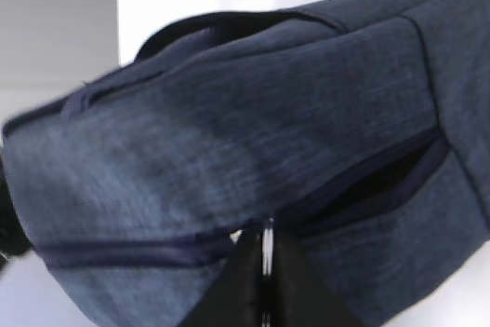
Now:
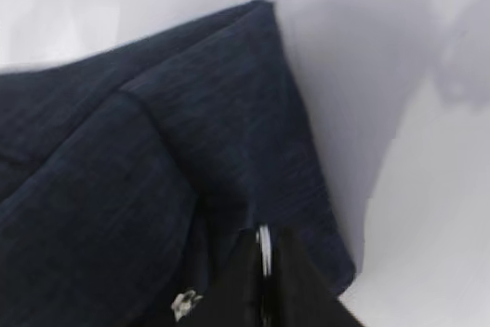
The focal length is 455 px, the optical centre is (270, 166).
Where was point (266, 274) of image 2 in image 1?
on the gripper
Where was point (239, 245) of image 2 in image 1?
on the gripper
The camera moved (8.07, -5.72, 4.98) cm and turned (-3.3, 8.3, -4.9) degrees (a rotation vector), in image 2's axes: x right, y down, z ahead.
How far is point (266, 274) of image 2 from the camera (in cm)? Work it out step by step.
In image 1: it moves with the camera, so can't triangulate
Estimated depth ≈ 10.8 cm
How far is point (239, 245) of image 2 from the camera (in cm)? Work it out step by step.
In image 1: it moves with the camera, so can't triangulate
Estimated depth ≈ 10.6 cm
